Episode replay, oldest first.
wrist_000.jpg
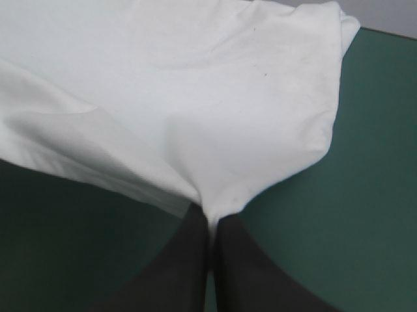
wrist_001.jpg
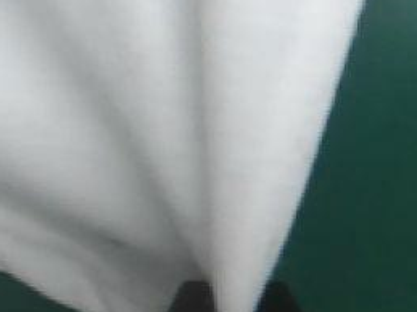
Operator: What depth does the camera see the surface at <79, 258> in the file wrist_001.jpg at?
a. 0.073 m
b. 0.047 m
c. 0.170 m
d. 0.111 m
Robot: c. 0.170 m
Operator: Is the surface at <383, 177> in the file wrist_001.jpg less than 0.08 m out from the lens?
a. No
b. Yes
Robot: a. No
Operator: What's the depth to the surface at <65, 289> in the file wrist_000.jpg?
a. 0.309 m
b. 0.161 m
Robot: a. 0.309 m
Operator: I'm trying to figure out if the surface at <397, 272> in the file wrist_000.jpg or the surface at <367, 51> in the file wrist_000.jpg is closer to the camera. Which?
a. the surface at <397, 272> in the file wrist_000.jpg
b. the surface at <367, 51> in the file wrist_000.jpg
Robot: a. the surface at <397, 272> in the file wrist_000.jpg
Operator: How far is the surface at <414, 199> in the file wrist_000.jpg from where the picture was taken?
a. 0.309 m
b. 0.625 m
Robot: a. 0.309 m
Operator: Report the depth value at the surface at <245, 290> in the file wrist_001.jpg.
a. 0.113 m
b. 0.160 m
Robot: a. 0.113 m
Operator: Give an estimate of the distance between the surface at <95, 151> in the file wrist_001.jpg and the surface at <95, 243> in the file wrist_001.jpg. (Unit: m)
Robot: 0.021 m.
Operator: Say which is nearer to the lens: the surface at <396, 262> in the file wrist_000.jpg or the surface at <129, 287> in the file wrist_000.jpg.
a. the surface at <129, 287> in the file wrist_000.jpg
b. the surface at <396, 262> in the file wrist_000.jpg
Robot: a. the surface at <129, 287> in the file wrist_000.jpg
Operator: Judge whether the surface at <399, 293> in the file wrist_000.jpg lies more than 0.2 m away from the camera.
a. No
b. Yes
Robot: b. Yes
